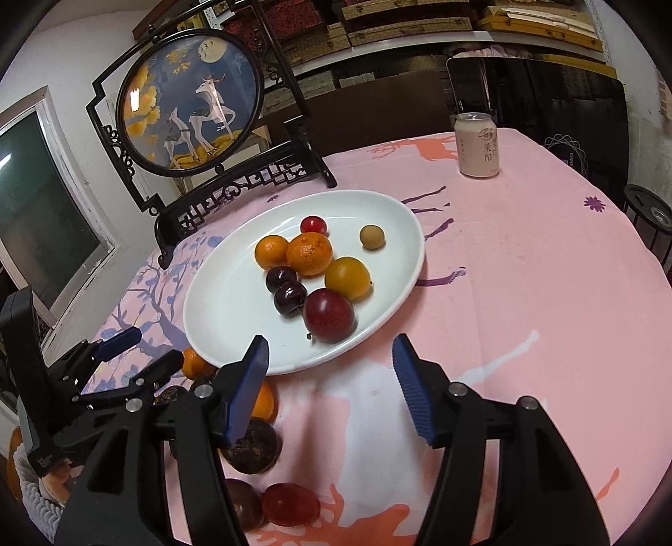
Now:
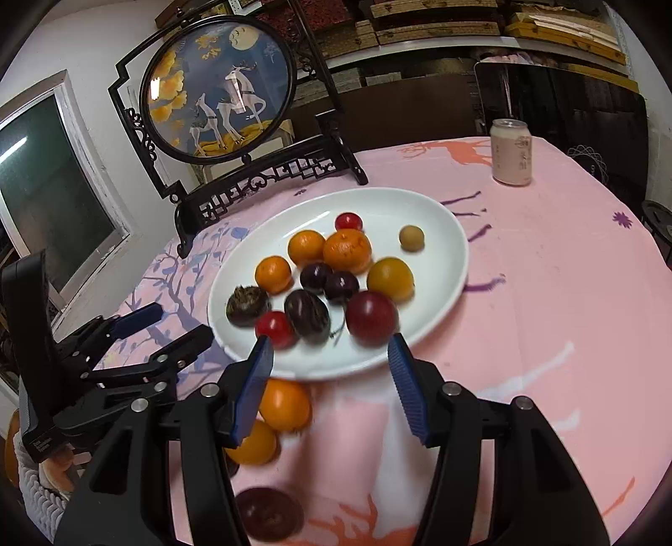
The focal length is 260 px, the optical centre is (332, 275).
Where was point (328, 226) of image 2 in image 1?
[294, 230]
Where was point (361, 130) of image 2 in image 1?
[337, 133]
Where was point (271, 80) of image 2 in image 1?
[243, 89]
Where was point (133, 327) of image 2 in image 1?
moved
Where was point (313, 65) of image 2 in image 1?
[280, 73]
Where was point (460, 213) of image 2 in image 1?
[423, 210]
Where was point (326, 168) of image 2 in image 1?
[296, 173]
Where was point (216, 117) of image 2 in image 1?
[189, 130]
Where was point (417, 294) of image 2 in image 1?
[375, 291]
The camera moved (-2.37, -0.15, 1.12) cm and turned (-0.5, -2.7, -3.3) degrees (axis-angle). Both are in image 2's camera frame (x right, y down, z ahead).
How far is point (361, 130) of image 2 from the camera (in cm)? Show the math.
Match in image 1: (337, 133)
Lens distortion: too large to triangulate
Depth by eye ≈ 100.5 cm
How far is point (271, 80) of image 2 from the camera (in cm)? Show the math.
Match in image 1: (243, 89)
Lens distortion: too large to triangulate
Depth by eye ≈ 35.6 cm
